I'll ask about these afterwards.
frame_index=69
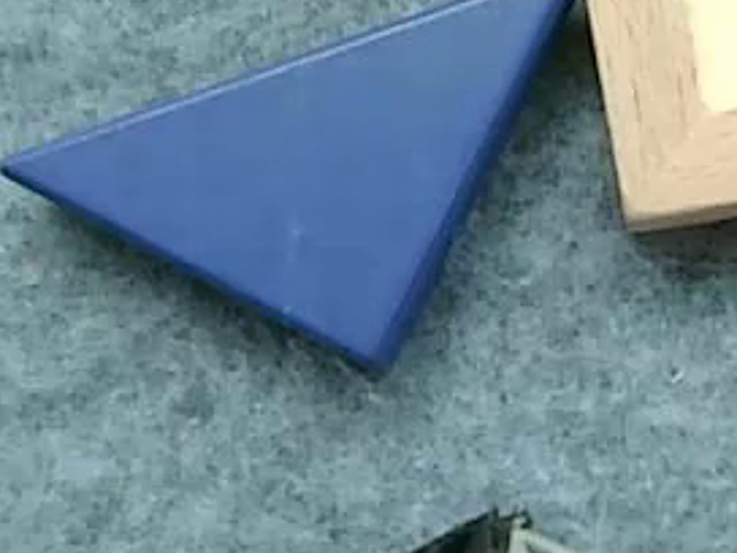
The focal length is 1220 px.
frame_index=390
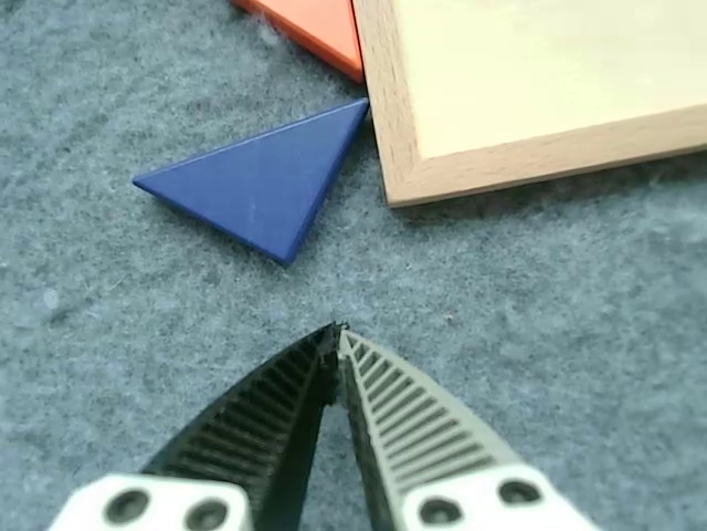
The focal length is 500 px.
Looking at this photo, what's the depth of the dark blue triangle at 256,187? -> 0.128 metres
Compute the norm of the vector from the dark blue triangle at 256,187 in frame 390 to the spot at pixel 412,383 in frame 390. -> 0.063 metres
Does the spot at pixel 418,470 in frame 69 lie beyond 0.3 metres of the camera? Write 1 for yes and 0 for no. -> 0
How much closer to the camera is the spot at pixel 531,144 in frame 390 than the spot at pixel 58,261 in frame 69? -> 0.024 metres
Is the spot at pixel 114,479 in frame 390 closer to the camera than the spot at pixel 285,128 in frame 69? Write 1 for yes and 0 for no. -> 1
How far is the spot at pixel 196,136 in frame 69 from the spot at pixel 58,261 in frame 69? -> 0.025 metres
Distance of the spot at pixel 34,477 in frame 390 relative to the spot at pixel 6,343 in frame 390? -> 0.038 metres
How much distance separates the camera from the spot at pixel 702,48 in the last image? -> 0.127 metres
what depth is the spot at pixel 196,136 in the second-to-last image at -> 0.134 metres
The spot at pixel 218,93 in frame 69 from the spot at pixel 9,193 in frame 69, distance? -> 0.031 metres
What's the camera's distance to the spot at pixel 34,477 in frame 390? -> 0.140 metres
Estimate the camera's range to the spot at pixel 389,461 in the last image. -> 0.084 metres
